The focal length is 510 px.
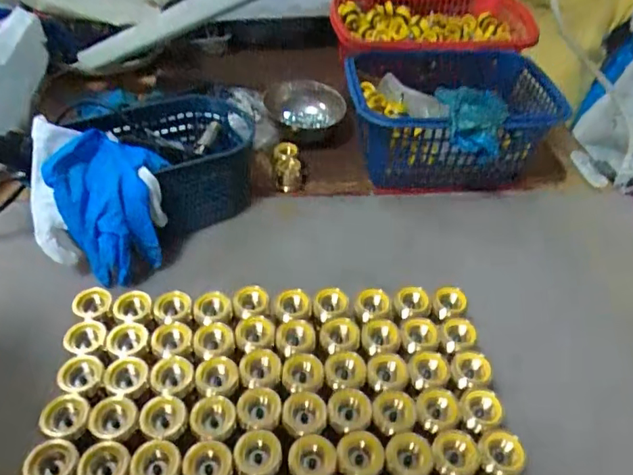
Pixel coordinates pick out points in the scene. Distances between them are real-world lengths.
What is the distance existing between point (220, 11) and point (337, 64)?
24.8 centimetres

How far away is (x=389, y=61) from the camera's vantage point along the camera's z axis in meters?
0.764

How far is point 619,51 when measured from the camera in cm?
97.7

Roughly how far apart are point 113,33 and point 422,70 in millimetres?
471

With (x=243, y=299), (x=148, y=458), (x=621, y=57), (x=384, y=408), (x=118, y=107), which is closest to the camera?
(x=148, y=458)

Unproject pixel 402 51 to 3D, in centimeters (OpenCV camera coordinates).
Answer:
(12.4, -26.9, 74.0)

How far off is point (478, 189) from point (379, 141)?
14.0 centimetres

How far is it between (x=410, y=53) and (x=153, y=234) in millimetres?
469

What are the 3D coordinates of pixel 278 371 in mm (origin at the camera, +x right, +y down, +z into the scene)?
(-29, 102, 390)

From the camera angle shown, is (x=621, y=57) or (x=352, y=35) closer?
(x=352, y=35)

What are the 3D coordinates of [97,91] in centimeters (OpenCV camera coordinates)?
(-32.6, -21.7, 75.7)

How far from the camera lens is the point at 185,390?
0.379 m

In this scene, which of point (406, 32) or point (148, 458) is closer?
point (148, 458)

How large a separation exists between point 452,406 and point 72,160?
0.392 meters

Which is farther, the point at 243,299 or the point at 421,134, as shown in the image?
the point at 421,134

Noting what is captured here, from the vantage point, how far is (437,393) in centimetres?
37.3

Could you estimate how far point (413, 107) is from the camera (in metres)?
0.636

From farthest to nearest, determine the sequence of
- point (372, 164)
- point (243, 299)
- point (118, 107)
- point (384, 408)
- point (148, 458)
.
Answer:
point (118, 107)
point (372, 164)
point (243, 299)
point (384, 408)
point (148, 458)

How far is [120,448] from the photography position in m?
0.338

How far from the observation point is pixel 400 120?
572 mm

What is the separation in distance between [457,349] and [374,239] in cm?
21.9

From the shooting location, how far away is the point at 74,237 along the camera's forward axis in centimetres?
47.4

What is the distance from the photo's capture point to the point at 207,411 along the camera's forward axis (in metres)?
0.361
